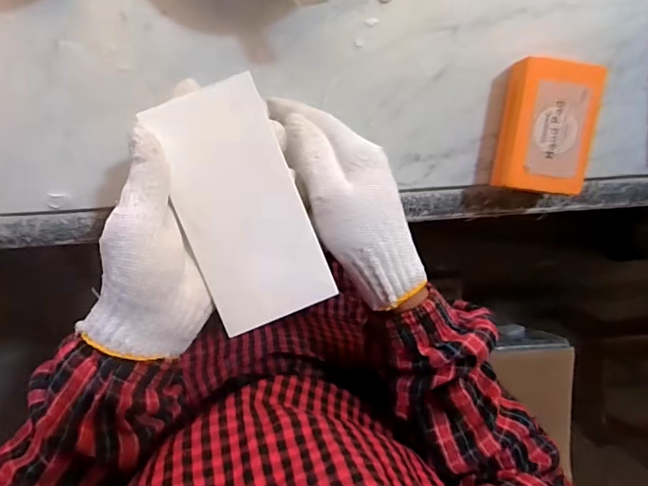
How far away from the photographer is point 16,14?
340 mm

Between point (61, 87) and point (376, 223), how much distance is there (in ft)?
0.836

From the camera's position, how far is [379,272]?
0.968 feet

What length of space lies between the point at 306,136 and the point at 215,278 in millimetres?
109

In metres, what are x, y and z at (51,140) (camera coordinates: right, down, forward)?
(-0.205, -0.077, 0.349)

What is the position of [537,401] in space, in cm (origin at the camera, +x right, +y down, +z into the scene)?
(29.9, 22.2, 65.2)

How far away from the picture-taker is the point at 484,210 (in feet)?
1.305

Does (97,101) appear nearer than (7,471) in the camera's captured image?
No

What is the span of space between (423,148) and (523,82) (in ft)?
0.270

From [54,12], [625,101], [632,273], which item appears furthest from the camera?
[632,273]

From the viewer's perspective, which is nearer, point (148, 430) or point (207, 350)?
point (148, 430)

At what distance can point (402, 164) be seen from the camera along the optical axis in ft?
1.208

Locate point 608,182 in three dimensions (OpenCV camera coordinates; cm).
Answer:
(23.6, -5.0, 39.2)

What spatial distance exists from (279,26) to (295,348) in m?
0.251

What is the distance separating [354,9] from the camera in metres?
0.350

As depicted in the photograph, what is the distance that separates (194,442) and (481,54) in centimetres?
33.7

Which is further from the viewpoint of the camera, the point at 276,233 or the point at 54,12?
the point at 54,12

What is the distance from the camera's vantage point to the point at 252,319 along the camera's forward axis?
29.5cm

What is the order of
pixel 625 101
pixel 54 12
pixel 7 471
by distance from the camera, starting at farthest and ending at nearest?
pixel 625 101 → pixel 54 12 → pixel 7 471

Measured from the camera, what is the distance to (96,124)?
349 millimetres

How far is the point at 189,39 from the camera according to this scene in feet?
1.133

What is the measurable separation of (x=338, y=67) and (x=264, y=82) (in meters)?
0.057

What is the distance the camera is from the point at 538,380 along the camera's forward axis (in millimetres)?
651
